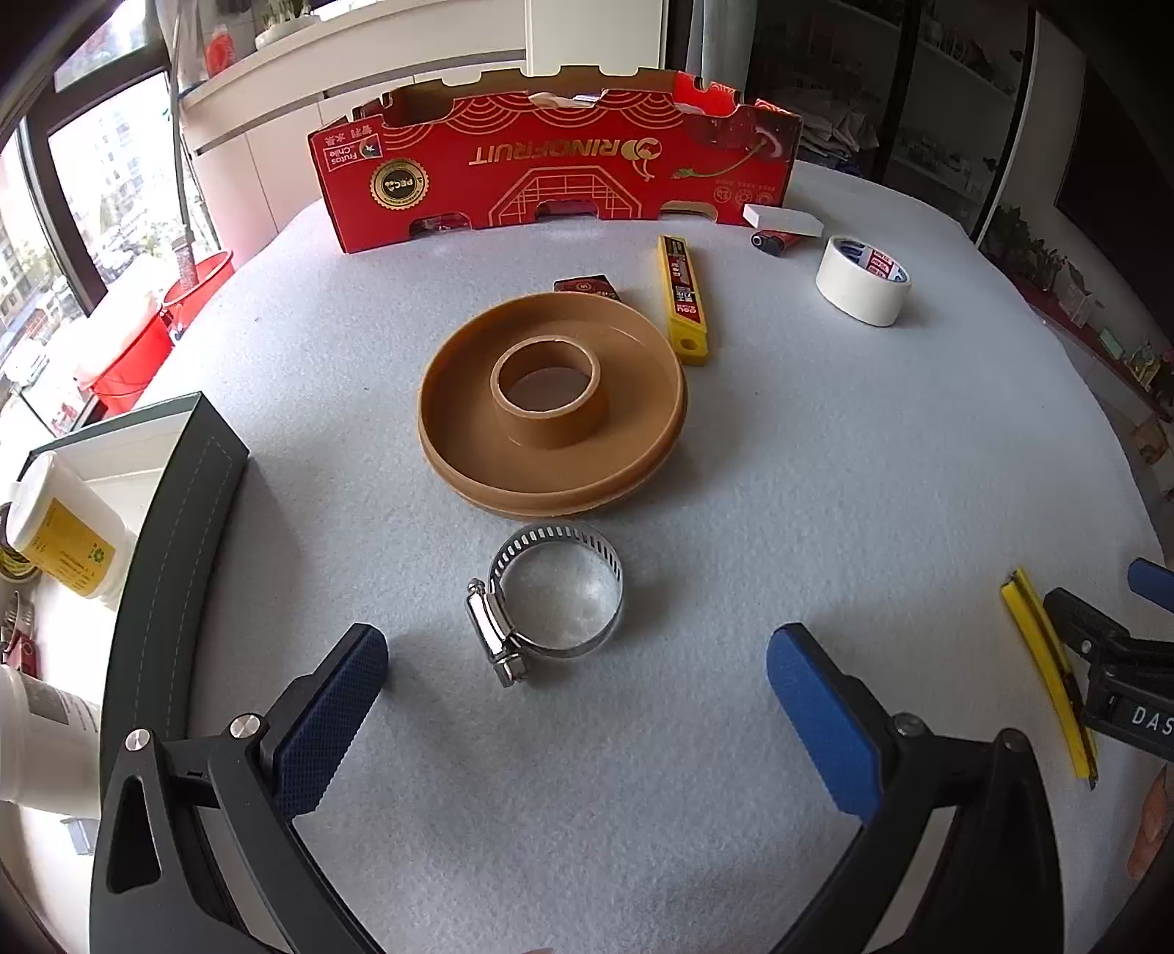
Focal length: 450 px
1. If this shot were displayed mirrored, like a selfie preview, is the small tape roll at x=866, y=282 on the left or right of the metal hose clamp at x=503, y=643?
left
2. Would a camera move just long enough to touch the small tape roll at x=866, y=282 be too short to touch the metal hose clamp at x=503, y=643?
no
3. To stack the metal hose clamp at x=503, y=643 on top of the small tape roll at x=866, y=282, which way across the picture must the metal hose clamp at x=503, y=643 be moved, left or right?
right
